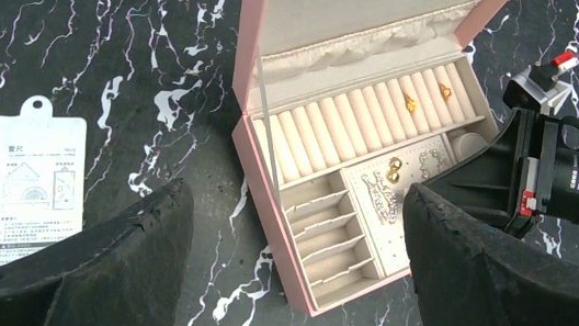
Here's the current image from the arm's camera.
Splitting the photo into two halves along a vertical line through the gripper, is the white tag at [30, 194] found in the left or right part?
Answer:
Left.
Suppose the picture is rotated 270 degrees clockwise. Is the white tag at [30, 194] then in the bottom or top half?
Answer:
Bottom.
